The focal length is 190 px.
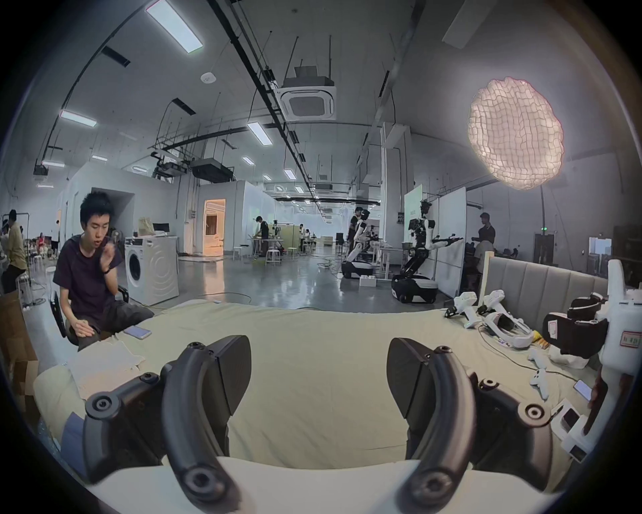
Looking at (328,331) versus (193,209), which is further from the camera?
(193,209)

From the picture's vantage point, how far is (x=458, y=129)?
4.10 meters

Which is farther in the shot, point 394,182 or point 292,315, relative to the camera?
point 394,182

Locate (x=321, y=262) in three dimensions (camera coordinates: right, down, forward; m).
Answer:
(-0.008, 0.149, 5.796)

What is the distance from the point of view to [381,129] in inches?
209.19

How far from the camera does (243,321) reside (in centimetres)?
80.7

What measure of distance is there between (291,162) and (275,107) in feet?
11.44

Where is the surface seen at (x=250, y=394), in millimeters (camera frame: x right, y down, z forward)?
(-181, 352, 384)

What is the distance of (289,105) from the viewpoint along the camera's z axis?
2610 mm

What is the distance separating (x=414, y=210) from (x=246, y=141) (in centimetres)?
590.9

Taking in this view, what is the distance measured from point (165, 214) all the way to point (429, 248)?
7.87m

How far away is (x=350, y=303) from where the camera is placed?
8.505 feet

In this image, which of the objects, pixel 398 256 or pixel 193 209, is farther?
pixel 193 209

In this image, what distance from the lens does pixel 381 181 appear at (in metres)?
6.08

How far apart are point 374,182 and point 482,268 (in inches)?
205.26

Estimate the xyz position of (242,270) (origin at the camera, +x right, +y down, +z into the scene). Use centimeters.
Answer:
(-193.4, 30.9, 439.6)

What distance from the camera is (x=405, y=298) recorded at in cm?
252.0

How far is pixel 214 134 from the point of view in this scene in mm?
3840

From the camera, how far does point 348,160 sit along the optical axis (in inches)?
284.98

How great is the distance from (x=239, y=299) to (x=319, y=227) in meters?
5.02

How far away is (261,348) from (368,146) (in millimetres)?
7091

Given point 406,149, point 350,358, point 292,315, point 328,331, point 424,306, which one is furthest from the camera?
point 406,149

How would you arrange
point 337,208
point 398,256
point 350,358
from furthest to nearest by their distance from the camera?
point 337,208 → point 398,256 → point 350,358
